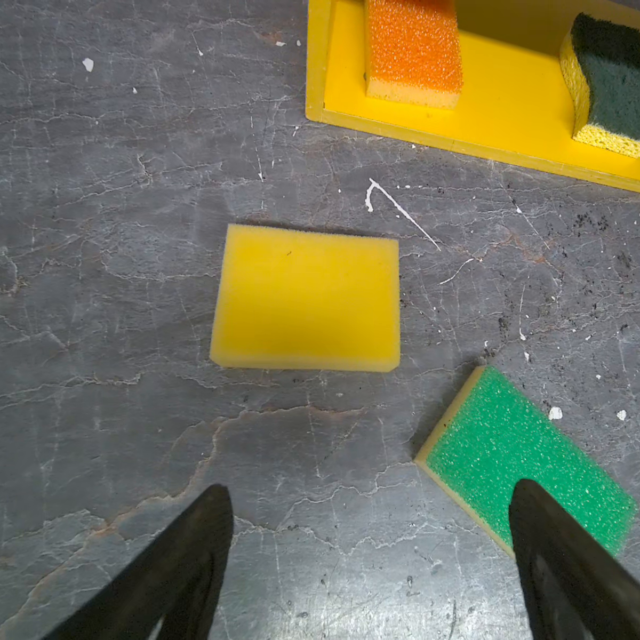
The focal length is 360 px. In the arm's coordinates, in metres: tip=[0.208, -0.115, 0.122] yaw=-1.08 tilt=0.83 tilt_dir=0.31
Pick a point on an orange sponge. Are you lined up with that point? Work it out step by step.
Orange sponge: pixel (414, 68)
Spot straight below the gripper: (329, 475)
Error right in the picture: about 0.047 m
Error up in the picture: about 0.249 m
Picture right, in the arm's axes = (cos(yaw), sin(yaw)) = (cos(-1.08), sin(-1.08)) = (0.471, -0.882)
Picture up, in the arm's axes = (-sin(yaw), cos(yaw)) = (0.882, 0.471)
Move = error right * picture right + error up * picture up = 0.047 * (0.471, -0.882) + 0.249 * (0.882, 0.471) = (0.242, 0.076) m
New position = tip + move = (0.208, -0.115) + (0.242, 0.076) = (0.450, -0.039) m
Length of the move = sqrt(0.242^2 + 0.076^2) = 0.254 m
Lined up (within 0.02 m)? 0.254 >= 0.02, so no
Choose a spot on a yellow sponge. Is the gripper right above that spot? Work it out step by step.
Yellow sponge: pixel (308, 294)
Spot straight below the gripper: (329, 475)
Error right in the picture: about -0.017 m
Error up in the picture: about 0.087 m
Picture right, in the arm's axes = (cos(yaw), sin(yaw)) = (cos(-1.08), sin(-1.08)) = (0.471, -0.882)
Picture up, in the arm's axes = (-sin(yaw), cos(yaw)) = (0.882, 0.471)
Move = error right * picture right + error up * picture up = -0.017 * (0.471, -0.882) + 0.087 * (0.882, 0.471) = (0.069, 0.056) m
New position = tip + move = (0.208, -0.115) + (0.069, 0.056) = (0.277, -0.059) m
Length of the move = sqrt(0.069^2 + 0.056^2) = 0.089 m
Lined up (within 0.02 m)? 0.089 >= 0.02, so no
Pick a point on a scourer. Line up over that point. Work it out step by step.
Scourer: pixel (606, 74)
Spot straight below the gripper: (329, 475)
Error right in the picture: about 0.208 m
Error up in the picture: about 0.275 m
Picture right, in the arm's axes = (cos(yaw), sin(yaw)) = (cos(-1.08), sin(-1.08)) = (0.471, -0.882)
Picture up, in the arm's axes = (-sin(yaw), cos(yaw)) = (0.882, 0.471)
Move = error right * picture right + error up * picture up = 0.208 * (0.471, -0.882) + 0.275 * (0.882, 0.471) = (0.341, -0.054) m
New position = tip + move = (0.208, -0.115) + (0.341, -0.054) = (0.549, -0.169) m
Length of the move = sqrt(0.341^2 + (-0.054)^2) = 0.345 m
Lined up before moving (within 0.02 m)? 0.345 >= 0.02, so no
